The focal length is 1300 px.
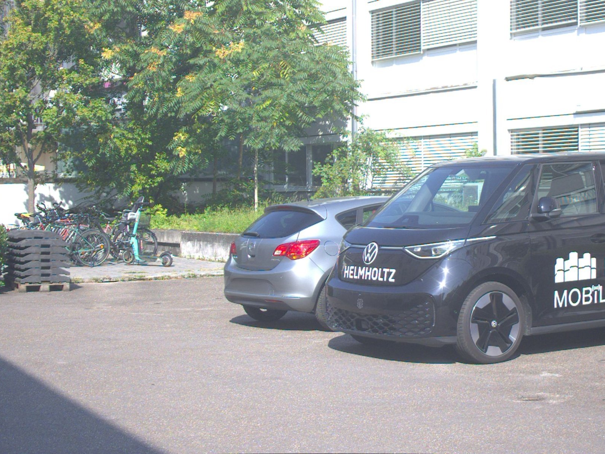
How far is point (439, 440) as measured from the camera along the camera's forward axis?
8162 millimetres

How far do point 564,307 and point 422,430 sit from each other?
3757 millimetres

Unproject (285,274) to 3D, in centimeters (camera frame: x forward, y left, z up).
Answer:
(1407, 18, -51)

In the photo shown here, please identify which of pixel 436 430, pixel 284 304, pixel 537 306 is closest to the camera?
pixel 436 430

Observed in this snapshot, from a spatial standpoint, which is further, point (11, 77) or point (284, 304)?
point (11, 77)

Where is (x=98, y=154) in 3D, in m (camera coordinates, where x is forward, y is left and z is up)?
(31.67, 4.97, 1.74)

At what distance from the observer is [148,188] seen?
30.3 meters

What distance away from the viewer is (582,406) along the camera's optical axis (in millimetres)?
9640

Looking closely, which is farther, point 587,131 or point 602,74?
point 587,131

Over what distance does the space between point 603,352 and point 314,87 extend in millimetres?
16073

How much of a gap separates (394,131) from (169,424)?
20.6 m

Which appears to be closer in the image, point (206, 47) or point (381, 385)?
point (381, 385)

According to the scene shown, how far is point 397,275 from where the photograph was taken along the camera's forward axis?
464 inches

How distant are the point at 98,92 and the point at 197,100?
310 centimetres

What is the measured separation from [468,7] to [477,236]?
57.6 ft

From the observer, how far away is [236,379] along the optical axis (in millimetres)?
10860

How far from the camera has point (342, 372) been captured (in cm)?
1133

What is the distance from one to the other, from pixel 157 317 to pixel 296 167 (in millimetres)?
15195

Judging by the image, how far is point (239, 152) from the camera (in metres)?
30.8

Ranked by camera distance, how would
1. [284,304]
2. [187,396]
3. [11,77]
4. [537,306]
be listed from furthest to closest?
[11,77], [284,304], [537,306], [187,396]

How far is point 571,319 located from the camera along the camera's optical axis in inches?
471

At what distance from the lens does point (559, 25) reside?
25532 mm

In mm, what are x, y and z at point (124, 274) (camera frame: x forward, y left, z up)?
(22980, 3144, -824)
